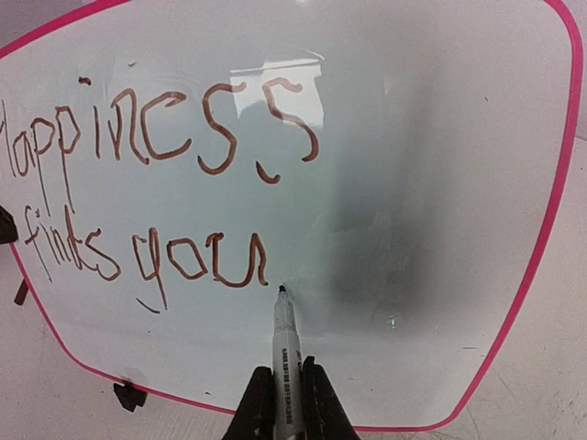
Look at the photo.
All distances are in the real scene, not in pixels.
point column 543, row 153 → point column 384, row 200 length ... 7.5 cm.
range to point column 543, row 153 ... 10.0 cm.
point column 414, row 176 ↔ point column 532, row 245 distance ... 7.3 cm.
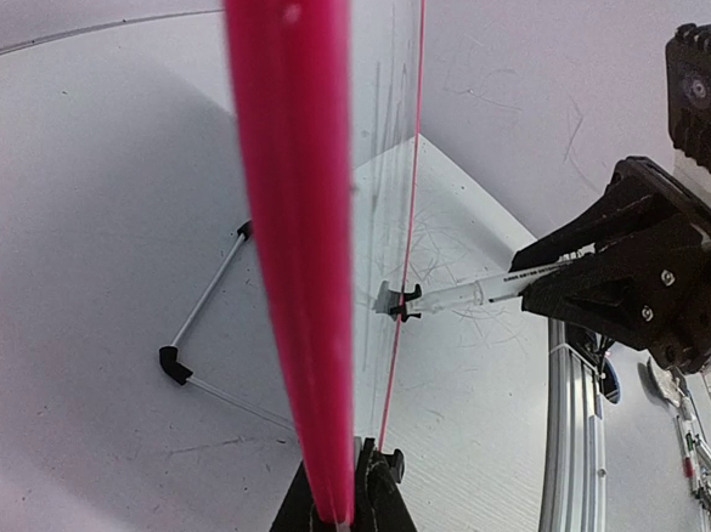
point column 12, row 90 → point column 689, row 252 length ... 51.0 cm.
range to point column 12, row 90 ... 27.6 cm.
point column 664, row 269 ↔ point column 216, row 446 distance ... 24.9 cm.
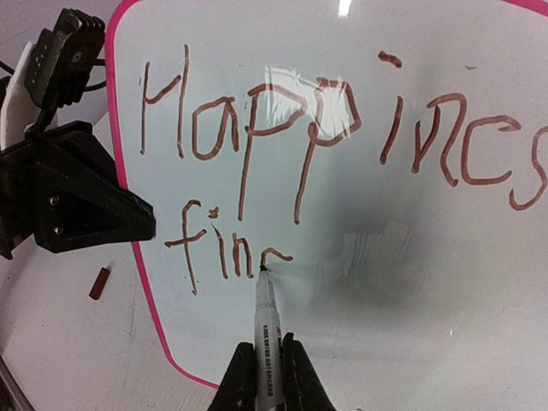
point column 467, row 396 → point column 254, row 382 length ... 17.5 cm.
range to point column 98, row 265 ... 34.1 cm.
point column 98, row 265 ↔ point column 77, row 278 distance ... 3.9 cm.
